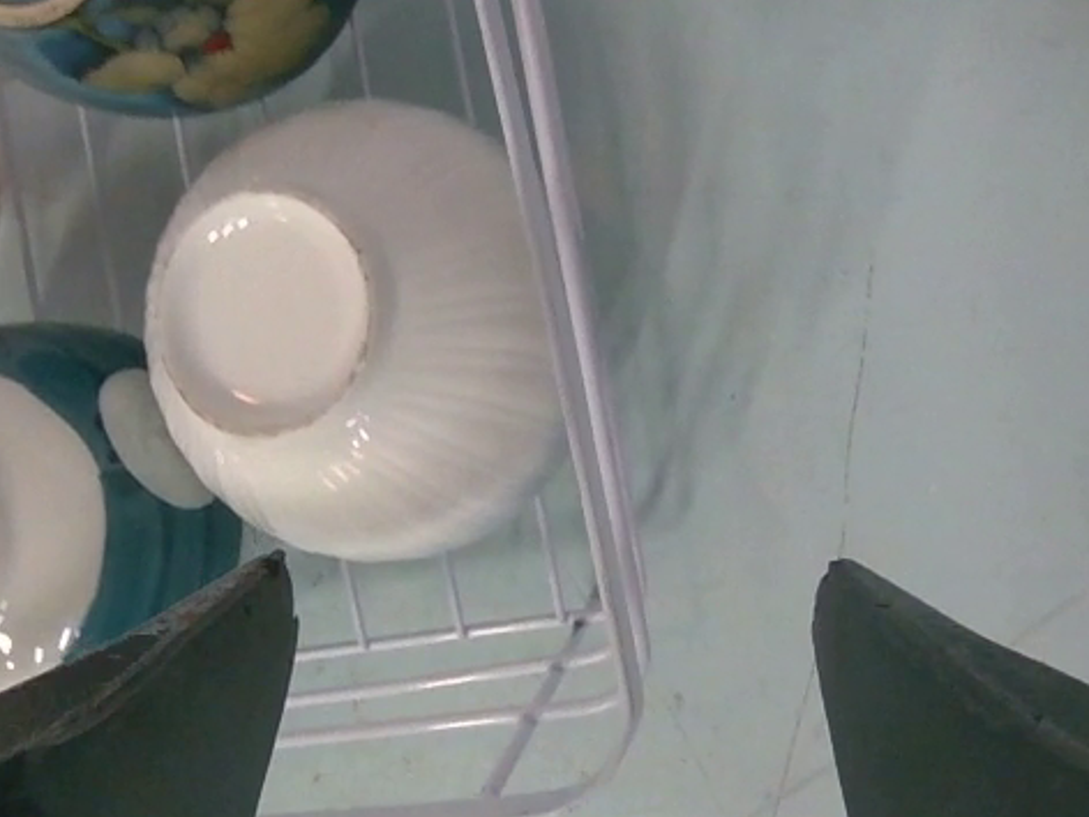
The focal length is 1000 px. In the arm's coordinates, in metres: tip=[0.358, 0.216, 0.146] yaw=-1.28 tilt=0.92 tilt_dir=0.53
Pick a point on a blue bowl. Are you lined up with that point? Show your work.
Blue bowl: at (155, 12)
Spot straight below the gripper: (693, 522)
Offset right in the image ≈ -0.104 m
Offset up in the image ≈ 0.116 m
Image right, in the arm's axes = (cos(yaw), sin(yaw)) = (cos(-1.28), sin(-1.28)) = (0.287, -0.958)
Image up, in the arm's axes = (-sin(yaw), cos(yaw)) = (0.958, 0.287)
Move = offset right × image right + offset up × image up = -0.104 × (0.287, -0.958) + 0.116 × (0.958, 0.287) = (0.081, 0.133) m
Target = tip + move = (0.358, 0.216) + (0.081, 0.133) = (0.439, 0.349) m
Length of the move = √(0.081² + 0.133²) = 0.156 m
Lined up (within 0.02 m)? 0.156 ≥ 0.02, so no
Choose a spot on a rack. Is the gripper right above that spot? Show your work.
Rack: at (462, 716)
Spot straight below the gripper: (693, 522)
Offset right in the image ≈ -0.068 m
Offset up in the image ≈ -0.060 m
Image right, in the arm's axes = (cos(yaw), sin(yaw)) = (cos(-1.28), sin(-1.28)) = (0.287, -0.958)
Image up, in the arm's axes = (-sin(yaw), cos(yaw)) = (0.958, 0.287)
Move = offset right × image right + offset up × image up = -0.068 × (0.287, -0.958) + (-0.060) × (0.958, 0.287) = (-0.077, 0.048) m
Target = tip + move = (0.358, 0.216) + (-0.077, 0.048) = (0.281, 0.264) m
Length of the move = √((-0.077)² + 0.048²) = 0.091 m
Lined up (within 0.02 m)? 0.091 ≥ 0.02, so no
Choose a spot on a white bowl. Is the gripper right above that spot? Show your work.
White bowl: at (347, 319)
Spot straight below the gripper: (693, 522)
Offset right in the image ≈ -0.057 m
Offset up in the image ≈ 0.046 m
Image right, in the arm's axes = (cos(yaw), sin(yaw)) = (cos(-1.28), sin(-1.28)) = (0.287, -0.958)
Image up, in the arm's axes = (-sin(yaw), cos(yaw)) = (0.958, 0.287)
Move = offset right × image right + offset up × image up = -0.057 × (0.287, -0.958) + 0.046 × (0.958, 0.287) = (0.028, 0.068) m
Target = tip + move = (0.358, 0.216) + (0.028, 0.068) = (0.386, 0.284) m
Length of the move = √(0.028² + 0.068²) = 0.074 m
Lined up (within 0.02 m)? 0.074 ≥ 0.02, so no
